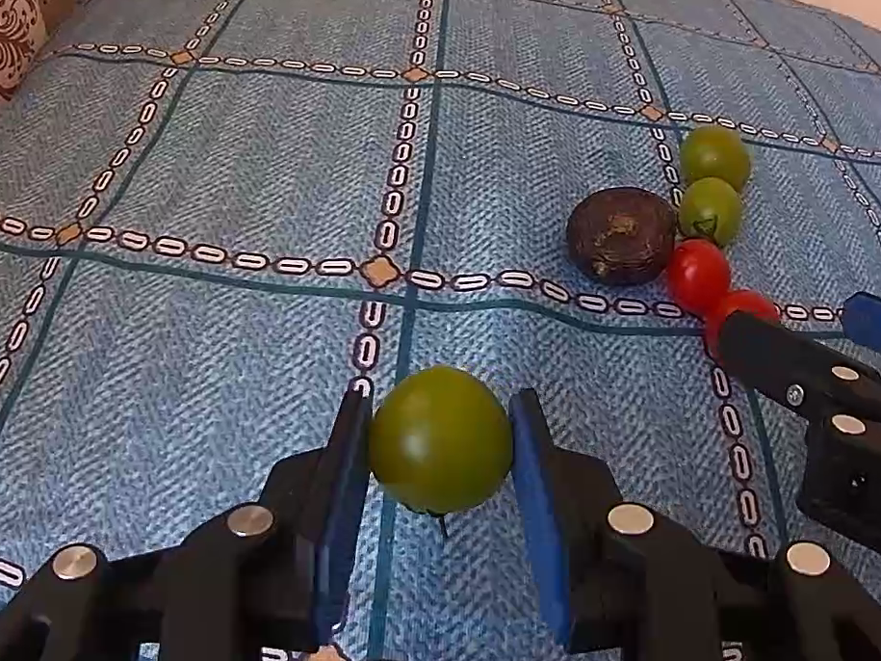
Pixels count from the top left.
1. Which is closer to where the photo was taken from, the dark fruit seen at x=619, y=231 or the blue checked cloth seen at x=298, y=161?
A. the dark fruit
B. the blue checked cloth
A.
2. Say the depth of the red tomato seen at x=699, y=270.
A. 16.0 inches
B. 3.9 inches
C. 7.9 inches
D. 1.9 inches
C.
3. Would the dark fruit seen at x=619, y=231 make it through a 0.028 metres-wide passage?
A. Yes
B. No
B.
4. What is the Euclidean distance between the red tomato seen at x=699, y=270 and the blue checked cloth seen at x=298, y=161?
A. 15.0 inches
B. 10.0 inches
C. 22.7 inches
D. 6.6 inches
D.
